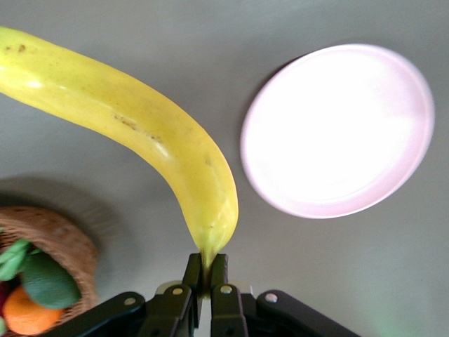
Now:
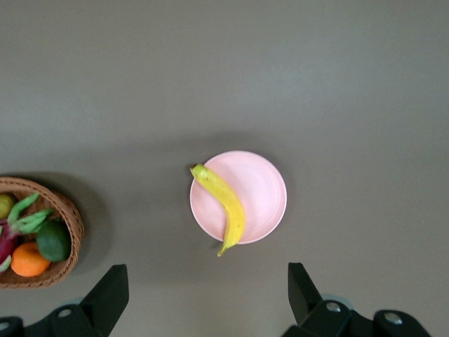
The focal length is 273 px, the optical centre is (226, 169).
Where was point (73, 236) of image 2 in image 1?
[75, 272]
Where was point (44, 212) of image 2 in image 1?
[20, 244]
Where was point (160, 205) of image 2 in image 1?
hidden
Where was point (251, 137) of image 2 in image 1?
[339, 15]
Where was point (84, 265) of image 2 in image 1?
[114, 288]
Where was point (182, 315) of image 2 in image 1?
hidden
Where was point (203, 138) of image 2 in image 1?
[242, 45]
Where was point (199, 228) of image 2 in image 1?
[267, 204]
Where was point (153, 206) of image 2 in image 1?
hidden
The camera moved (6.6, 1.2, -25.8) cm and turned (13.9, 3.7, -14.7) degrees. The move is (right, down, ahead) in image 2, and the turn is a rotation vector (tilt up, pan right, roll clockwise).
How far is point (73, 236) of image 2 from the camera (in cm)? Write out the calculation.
In image 1: (75, 272)
Lens distortion: small
Corrected for the turn = (75, 272) rotated by (-13.9, -3.7, 14.7) degrees = (-3, 309)
Shift in x = -3 - 73 = -76 px
Pixels from centre = -3 - 226 = -229 px
Depth = (focal length · move right - pixels from centre · move ahead) / shift = (273 · 6.6 - (-229) · (-25.8)) / (-76) = (1801.8 - 5908.2) / (-76) = -4106.4 / (-76) = 54.0 cm
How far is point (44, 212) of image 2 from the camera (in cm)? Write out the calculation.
In image 1: (20, 244)
Lens distortion: small
Corrected for the turn = (20, 244) rotated by (-13.9, -3.7, 14.7) degrees = (-51, 260)
Shift in x = -51 - 44 = -95 px
Pixels from centre = -51 - 226 = -277 px
Depth = (focal length · move right - pixels from centre · move ahead) / shift = (273 · 6.6 - (-277) · (-25.8)) / (-95) = (1801.8 - 7146.6) / (-95) = -5344.8 / (-95) = 56.3 cm
